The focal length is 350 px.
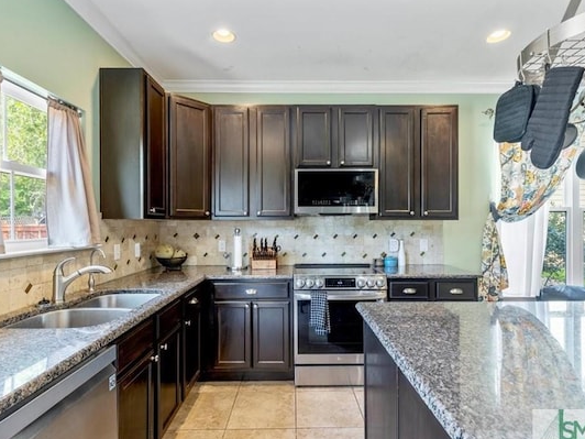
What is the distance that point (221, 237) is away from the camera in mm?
3628

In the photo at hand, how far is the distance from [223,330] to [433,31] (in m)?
2.94

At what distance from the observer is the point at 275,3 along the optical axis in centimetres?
228

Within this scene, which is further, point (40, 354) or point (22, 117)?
point (22, 117)

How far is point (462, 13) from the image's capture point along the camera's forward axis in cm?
239

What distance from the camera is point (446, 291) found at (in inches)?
119

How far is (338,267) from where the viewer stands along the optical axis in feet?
11.5

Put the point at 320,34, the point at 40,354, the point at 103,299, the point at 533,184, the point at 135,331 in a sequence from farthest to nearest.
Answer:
the point at 533,184, the point at 320,34, the point at 103,299, the point at 135,331, the point at 40,354

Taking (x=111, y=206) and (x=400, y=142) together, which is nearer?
(x=111, y=206)

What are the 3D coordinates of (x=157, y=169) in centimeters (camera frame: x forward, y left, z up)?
(282, 109, 40)

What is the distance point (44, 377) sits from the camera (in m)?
1.05

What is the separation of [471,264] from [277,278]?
210cm

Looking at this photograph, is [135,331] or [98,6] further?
[98,6]

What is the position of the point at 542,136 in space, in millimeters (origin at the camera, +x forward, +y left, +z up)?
(1140, -821, 270)

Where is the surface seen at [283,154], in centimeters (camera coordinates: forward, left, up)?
(333, 9, 62)

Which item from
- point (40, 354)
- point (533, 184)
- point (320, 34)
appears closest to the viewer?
point (40, 354)

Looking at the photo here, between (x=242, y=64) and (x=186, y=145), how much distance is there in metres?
0.90

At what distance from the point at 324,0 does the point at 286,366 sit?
282 centimetres

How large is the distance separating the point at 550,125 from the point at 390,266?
242 centimetres

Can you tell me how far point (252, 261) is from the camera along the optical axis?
3.44 m

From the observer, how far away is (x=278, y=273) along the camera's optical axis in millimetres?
3188

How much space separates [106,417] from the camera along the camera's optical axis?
143 centimetres

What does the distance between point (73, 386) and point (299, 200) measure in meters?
2.33
